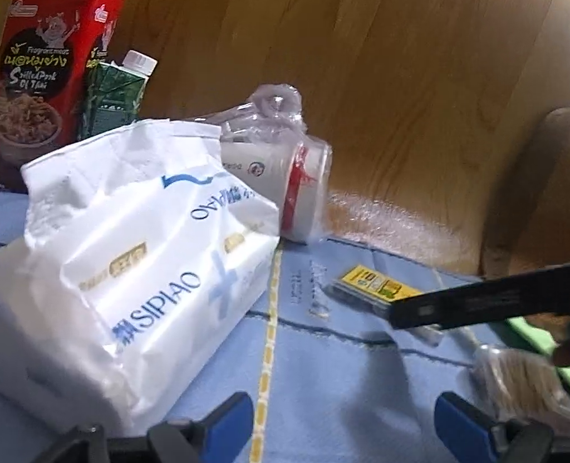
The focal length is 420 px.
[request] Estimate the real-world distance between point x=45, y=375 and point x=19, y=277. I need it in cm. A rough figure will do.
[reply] roughly 3 cm
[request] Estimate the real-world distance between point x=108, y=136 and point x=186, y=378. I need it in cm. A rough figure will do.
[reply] roughly 10 cm
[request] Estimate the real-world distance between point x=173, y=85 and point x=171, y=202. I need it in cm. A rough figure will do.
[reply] roughly 29 cm
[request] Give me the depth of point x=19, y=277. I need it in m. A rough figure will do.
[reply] roughly 0.11 m
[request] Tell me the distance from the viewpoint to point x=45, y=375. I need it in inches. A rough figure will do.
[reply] roughly 4 in
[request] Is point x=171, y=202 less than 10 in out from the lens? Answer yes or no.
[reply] yes
